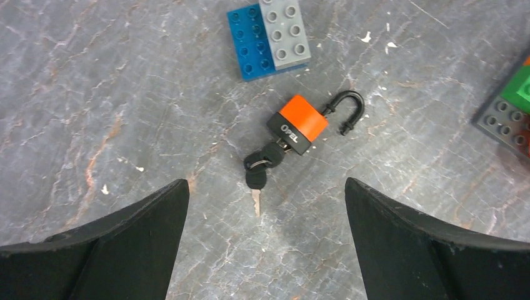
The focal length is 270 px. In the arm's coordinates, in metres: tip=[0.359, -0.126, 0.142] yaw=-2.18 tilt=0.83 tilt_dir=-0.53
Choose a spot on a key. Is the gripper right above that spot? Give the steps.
Key: pixel (254, 178)
Spot straight below the gripper: (276, 163)
Offset right in the image: about -0.023 m
Offset up in the image: about -0.016 m
Image right, in the arm's axes = (cos(yaw), sin(yaw)) = (cos(-2.18), sin(-2.18)) = (-0.572, -0.820)
Image up, in the arm's axes = (-sin(yaw), cos(yaw)) = (0.820, -0.572)
Move = offset right * image right + offset up * image up = -0.023 * (-0.572, -0.820) + (-0.016) * (0.820, -0.572) = (0.000, 0.028) m
New position = tip + move = (0.359, -0.126) + (0.000, 0.028) = (0.359, -0.098) m
Length of the move = sqrt(0.000^2 + 0.028^2) = 0.028 m
Lined up (within 0.02 m)? 0.028 >= 0.02, so no
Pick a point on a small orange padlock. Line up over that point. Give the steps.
Small orange padlock: pixel (297, 123)
Spot straight below the gripper: (276, 163)
Offset right in the image: about 0.020 m
Offset up in the image: about 0.038 m
Image right, in the arm's axes = (cos(yaw), sin(yaw)) = (cos(-2.18), sin(-2.18)) = (-0.572, -0.820)
Image up, in the arm's axes = (-sin(yaw), cos(yaw)) = (0.820, -0.572)
Move = offset right * image right + offset up * image up = 0.020 * (-0.572, -0.820) + 0.038 * (0.820, -0.572) = (0.020, -0.038) m
New position = tip + move = (0.359, -0.126) + (0.020, -0.038) = (0.379, -0.164) m
Length of the move = sqrt(0.020^2 + (-0.038)^2) = 0.043 m
Lined up before the move (within 0.02 m)? 0.043 >= 0.02, so no
